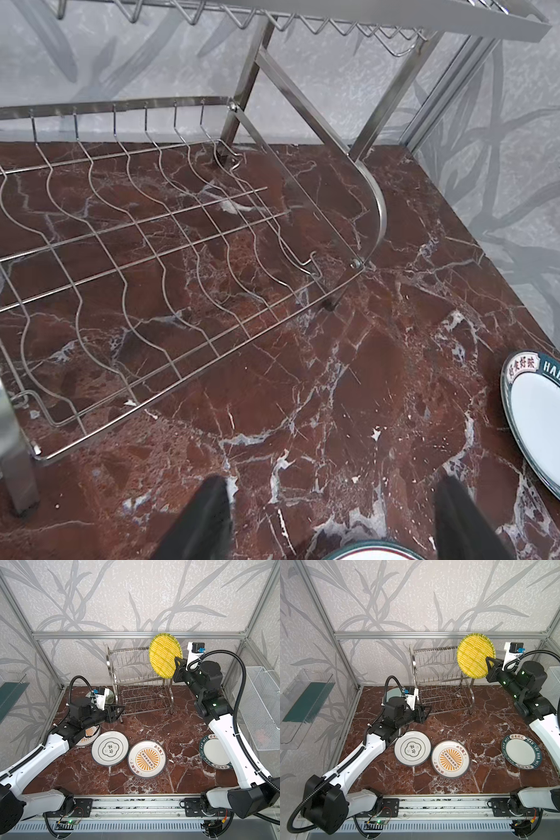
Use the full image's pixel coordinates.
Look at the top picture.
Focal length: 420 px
**Question:** How far apart, point to point, are pixel (449, 326) and pixel (88, 205) in centimeters? No need to be exact. Spell it out.
**Answer:** Forty-six centimetres.

**Question:** how far away is pixel (449, 326) from the camera in this shot
(Unit: centimeters) No need to be exact. Spell it out.
**Answer:** Fifty-six centimetres.

**Question:** Checking: how far is pixel (297, 300) from my camera right now in centimeters? No need to be exact. Spell it out.
**Answer:** Forty-eight centimetres.

**Question:** Could you work out the distance between pixel (99, 526) and pixel (423, 155) in centimeters? No need to be exact. Spell it out.
**Answer:** Seventy-eight centimetres.

